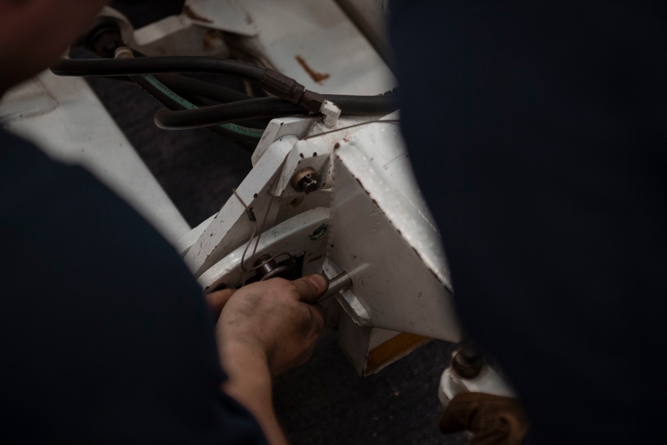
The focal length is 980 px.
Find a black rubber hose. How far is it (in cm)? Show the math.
Position in the image: (269, 110)
Edge pixels: (155, 118), (397, 102)
Apparent size = sqrt((397 - 155)^2 + (118 - 102)^2) = 243 px
Physical size ≈ 27.9 cm
Depth = focal length * physical size / apparent size = 980 * 27.9 / 243 = 112.5 cm
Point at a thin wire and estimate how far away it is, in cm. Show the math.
Position in the image: (352, 127)
Edge pixels: (302, 139), (398, 119)
Apparent size = sqrt((398 - 302)^2 + (139 - 119)^2) = 98 px
Physical size ≈ 10.3 cm
Depth = focal length * physical size / apparent size = 980 * 10.3 / 98 = 103.0 cm
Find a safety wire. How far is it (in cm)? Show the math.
Position in the image: (258, 236)
Edge pixels: (245, 285), (269, 193)
Apparent size = sqrt((269 - 245)^2 + (285 - 193)^2) = 95 px
Physical size ≈ 10.9 cm
Depth = focal length * physical size / apparent size = 980 * 10.9 / 95 = 112.4 cm
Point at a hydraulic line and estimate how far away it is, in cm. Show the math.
Position in the image: (195, 66)
Edge pixels: (59, 60), (323, 96)
Apparent size = sqrt((323 - 59)^2 + (96 - 60)^2) = 266 px
Physical size ≈ 30.9 cm
Depth = focal length * physical size / apparent size = 980 * 30.9 / 266 = 113.8 cm
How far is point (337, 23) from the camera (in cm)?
154.1
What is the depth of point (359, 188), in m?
0.992
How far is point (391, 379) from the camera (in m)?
1.416
